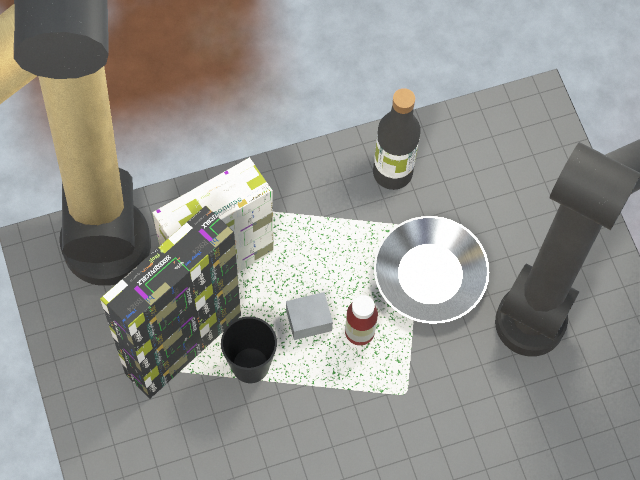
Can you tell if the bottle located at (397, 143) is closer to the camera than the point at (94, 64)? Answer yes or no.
No
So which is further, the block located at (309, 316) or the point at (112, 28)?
The point at (112, 28)
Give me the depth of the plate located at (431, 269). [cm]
215 cm
